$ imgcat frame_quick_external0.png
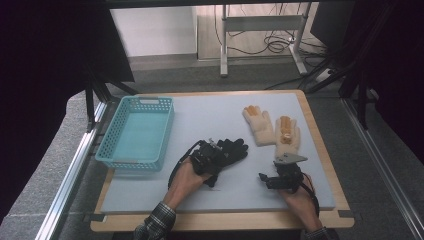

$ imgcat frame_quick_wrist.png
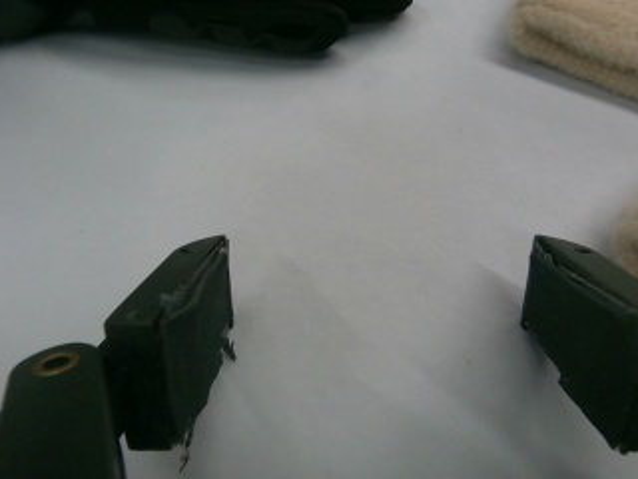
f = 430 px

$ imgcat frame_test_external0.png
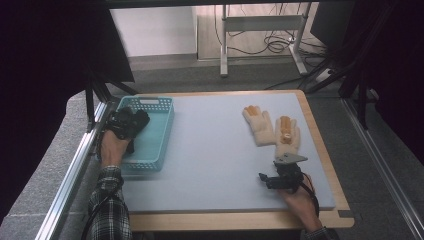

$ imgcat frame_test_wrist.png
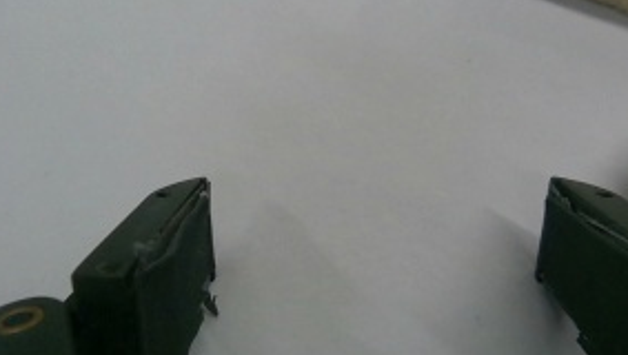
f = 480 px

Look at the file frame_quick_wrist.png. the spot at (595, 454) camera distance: 8.2 cm
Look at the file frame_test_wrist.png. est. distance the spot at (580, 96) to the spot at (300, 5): 8.7 cm
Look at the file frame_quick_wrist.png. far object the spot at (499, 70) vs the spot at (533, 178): the spot at (499, 70)
